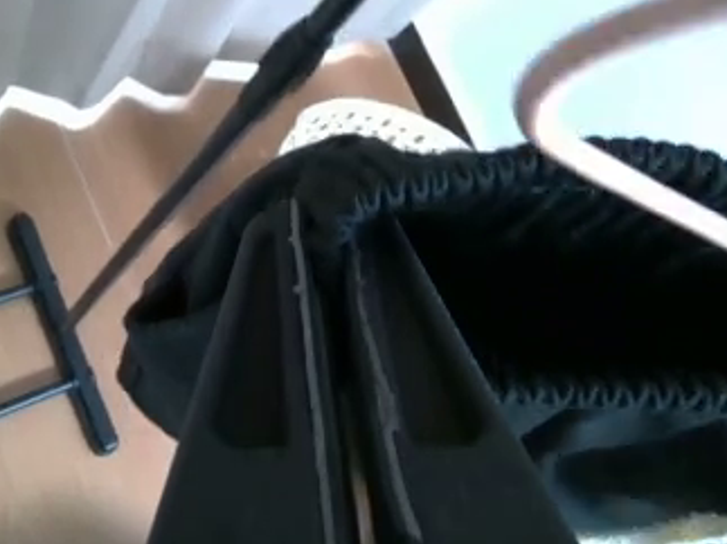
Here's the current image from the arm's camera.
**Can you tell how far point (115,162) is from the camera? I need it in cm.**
about 125.0 cm

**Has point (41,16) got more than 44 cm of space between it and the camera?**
yep

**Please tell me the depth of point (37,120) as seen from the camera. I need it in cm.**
about 118.8 cm

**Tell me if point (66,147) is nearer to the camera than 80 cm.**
nope

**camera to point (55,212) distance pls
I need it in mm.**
about 1164 mm

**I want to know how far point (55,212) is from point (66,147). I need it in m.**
about 0.124 m

